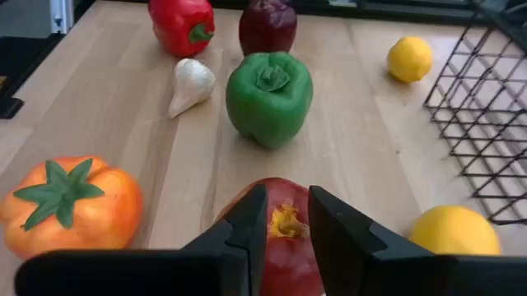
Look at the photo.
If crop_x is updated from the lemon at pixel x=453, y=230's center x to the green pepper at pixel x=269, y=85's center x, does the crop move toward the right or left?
Left
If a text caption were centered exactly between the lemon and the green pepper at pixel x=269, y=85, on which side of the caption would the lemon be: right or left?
Right
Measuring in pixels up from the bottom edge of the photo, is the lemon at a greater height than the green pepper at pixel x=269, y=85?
No
